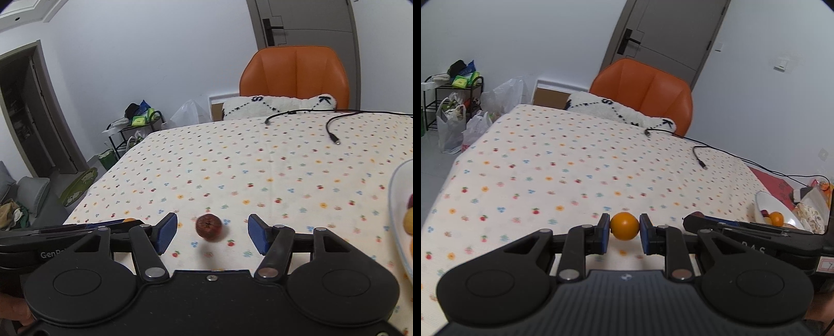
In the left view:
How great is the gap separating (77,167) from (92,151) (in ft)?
1.16

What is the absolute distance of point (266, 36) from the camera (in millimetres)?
1190

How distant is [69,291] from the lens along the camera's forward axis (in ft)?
0.12

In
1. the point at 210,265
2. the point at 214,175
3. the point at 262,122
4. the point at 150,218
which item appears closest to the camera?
the point at 210,265

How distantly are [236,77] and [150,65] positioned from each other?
798 millimetres

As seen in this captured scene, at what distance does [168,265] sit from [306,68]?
0.82 metres

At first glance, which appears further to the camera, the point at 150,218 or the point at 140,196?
the point at 140,196

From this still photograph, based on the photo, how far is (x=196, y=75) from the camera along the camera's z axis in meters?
1.52

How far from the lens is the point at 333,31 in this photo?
0.99 meters

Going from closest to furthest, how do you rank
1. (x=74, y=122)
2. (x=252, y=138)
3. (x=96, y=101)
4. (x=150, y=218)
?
(x=150, y=218) < (x=252, y=138) < (x=96, y=101) < (x=74, y=122)

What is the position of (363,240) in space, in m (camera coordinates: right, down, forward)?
(0.143, 0.066, 0.131)

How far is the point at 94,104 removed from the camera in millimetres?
1901

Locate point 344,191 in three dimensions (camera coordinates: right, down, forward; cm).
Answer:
(15.4, 2.5, 18.5)

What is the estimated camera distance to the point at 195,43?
53.04 inches

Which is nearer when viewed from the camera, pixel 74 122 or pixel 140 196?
pixel 140 196

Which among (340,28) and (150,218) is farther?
(340,28)

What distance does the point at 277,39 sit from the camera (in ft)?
3.86

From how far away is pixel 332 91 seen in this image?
571 mm

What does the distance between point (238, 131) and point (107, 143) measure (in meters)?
2.03

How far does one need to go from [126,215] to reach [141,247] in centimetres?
19.7

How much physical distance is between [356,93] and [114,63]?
90.62 inches

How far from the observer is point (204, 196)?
242mm

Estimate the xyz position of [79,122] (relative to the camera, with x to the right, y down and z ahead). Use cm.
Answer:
(-180.7, -65.0, 210.7)
